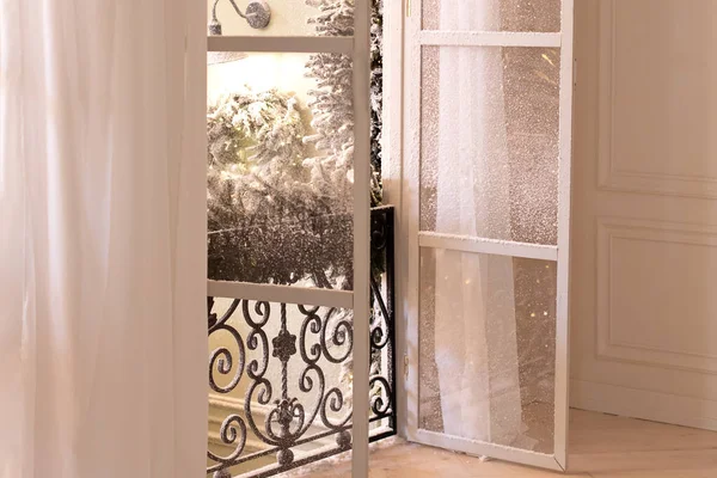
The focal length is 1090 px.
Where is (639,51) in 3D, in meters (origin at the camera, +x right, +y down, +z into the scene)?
(1.10, -0.73, 4.25)

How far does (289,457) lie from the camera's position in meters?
2.81

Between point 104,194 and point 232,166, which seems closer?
point 104,194

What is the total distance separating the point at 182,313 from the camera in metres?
2.21

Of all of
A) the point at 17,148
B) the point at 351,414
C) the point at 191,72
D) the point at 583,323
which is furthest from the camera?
the point at 583,323

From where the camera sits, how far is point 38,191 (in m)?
1.89

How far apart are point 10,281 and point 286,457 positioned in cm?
115

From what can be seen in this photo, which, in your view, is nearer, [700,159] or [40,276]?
[40,276]

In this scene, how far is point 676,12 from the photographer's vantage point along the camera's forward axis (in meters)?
4.15

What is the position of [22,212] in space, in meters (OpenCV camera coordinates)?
(-0.57, -0.05, 1.86)

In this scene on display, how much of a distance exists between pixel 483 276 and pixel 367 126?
1421mm

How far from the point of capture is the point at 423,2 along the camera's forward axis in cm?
386

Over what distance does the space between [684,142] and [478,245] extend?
992 mm

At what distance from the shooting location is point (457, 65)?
3805 mm

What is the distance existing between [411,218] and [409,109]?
39 centimetres

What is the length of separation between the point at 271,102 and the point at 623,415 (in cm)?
243

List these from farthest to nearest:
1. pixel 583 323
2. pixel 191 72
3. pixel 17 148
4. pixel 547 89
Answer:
pixel 583 323
pixel 547 89
pixel 191 72
pixel 17 148

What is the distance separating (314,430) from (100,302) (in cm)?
87

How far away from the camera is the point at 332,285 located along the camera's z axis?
2.56 meters

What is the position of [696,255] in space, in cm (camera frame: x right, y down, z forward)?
(130, 6, 419)

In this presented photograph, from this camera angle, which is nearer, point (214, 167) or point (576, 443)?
point (214, 167)

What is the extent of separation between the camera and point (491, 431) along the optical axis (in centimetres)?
388

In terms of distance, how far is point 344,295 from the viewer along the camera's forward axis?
255cm
